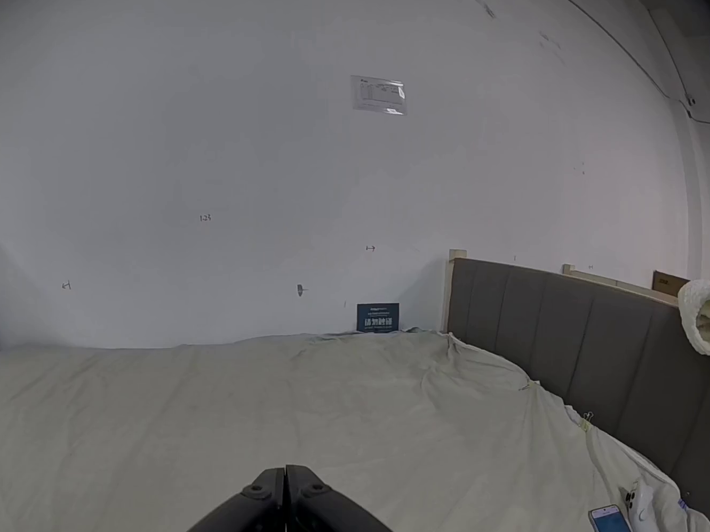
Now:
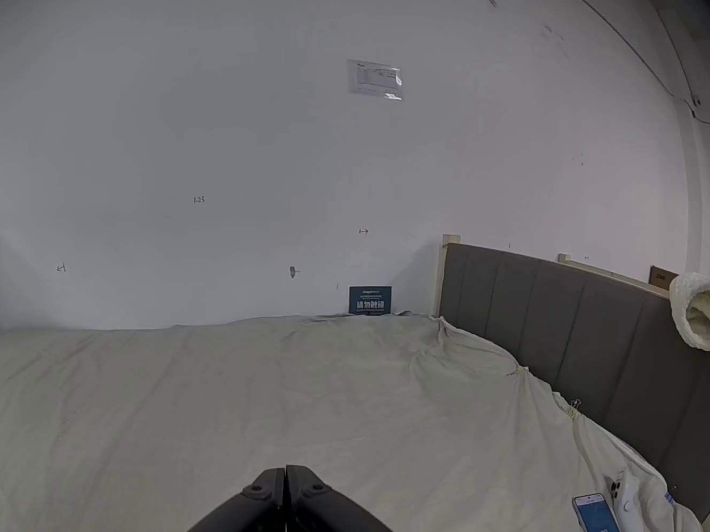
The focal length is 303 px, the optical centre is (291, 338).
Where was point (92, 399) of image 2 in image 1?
[99, 420]
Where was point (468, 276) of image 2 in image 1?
[475, 290]
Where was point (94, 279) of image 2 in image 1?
[99, 297]
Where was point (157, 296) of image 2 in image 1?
[163, 315]
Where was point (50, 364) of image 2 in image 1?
[55, 383]
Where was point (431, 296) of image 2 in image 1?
[439, 312]
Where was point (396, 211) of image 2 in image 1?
[402, 227]
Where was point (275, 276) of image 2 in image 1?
[282, 294]
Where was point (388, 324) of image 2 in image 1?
[397, 342]
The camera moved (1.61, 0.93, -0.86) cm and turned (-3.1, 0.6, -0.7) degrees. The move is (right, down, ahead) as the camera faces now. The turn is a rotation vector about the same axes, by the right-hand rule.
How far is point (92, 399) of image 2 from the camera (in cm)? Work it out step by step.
Match in image 1: (99, 420)
Lens distortion: too large to triangulate
Estimated depth: about 58.4 cm
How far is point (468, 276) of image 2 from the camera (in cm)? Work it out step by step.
Match in image 1: (475, 290)
Lens distortion: too large to triangulate
Estimated depth: about 89.1 cm
